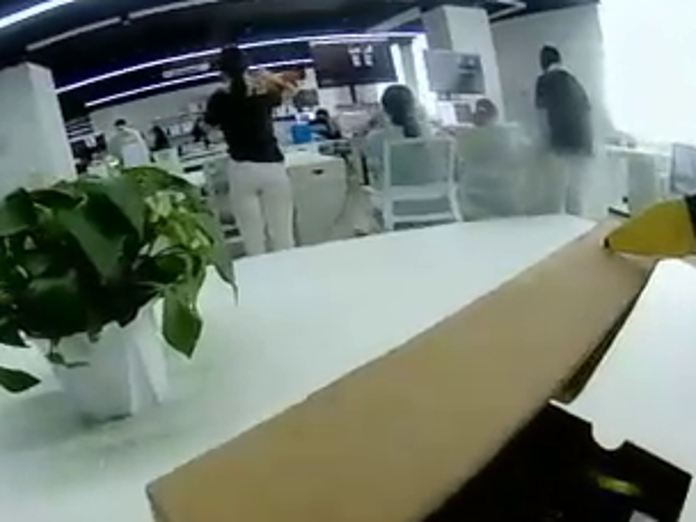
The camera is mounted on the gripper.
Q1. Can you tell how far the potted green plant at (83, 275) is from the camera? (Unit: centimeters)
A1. 40.8 centimeters

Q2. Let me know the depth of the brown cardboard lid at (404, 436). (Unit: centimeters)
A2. 10.1 centimeters

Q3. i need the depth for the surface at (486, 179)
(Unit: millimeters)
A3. 3303 millimeters

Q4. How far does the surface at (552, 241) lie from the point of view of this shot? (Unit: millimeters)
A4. 1045 millimeters

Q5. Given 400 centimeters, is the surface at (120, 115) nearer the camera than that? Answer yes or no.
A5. no

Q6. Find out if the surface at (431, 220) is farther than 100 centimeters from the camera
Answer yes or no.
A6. yes

